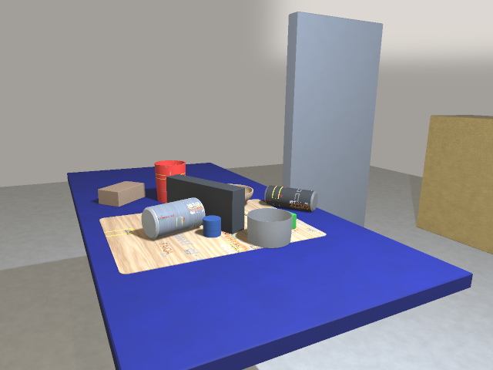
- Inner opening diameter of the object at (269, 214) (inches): 4
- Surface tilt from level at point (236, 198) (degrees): 90
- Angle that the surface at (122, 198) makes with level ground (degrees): 90
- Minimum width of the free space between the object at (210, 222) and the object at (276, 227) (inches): 2
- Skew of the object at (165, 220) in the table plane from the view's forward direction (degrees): 46
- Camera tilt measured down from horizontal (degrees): 13
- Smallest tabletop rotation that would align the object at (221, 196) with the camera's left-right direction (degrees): 38
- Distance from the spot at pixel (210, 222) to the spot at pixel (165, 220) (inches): 4
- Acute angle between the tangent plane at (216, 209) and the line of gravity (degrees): 0
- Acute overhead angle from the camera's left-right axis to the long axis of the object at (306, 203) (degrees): 27
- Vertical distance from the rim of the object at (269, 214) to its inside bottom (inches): 2
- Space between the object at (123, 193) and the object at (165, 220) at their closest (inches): 9
